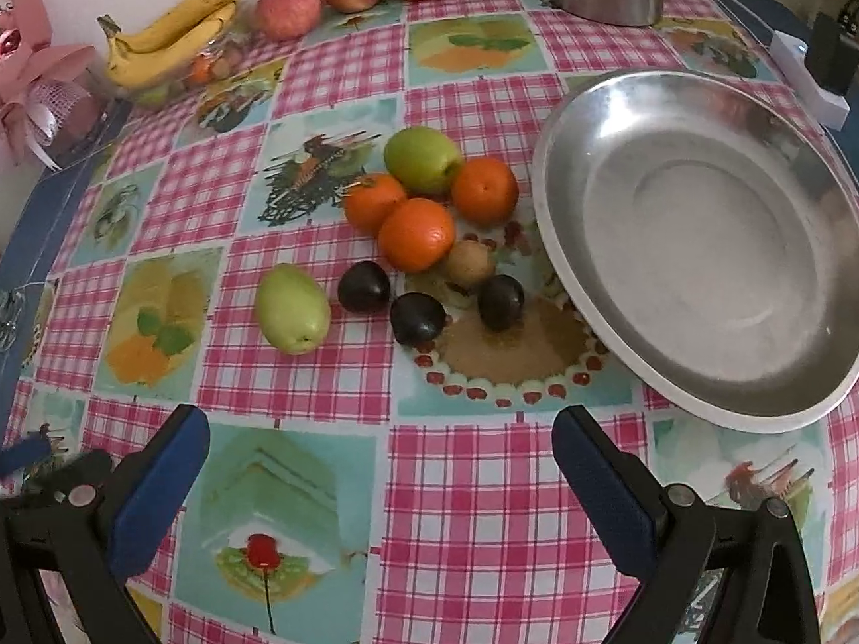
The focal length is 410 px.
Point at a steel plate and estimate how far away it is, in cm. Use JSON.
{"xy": [709, 245], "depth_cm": 17.4}
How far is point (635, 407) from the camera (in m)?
0.16
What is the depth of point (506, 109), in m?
0.26
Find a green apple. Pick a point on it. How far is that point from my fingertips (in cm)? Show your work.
Where the fingertips would meet: pixel (381, 405), depth ≈ 12.9 cm
Green apple: pixel (293, 313), depth ≈ 19.6 cm
Ahead = object depth - fingertip depth = 19.6 - 12.9 = 6.7 cm
Right of the fingertips ≈ -4.3 cm
Down from the fingertips ≈ -2.6 cm
Straight-line distance = sqrt(ahead^2 + right^2 + down^2) = sqrt(6.7^2 + (-4.3)^2 + (-2.6)^2) = 8.4 cm
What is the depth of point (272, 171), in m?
0.30
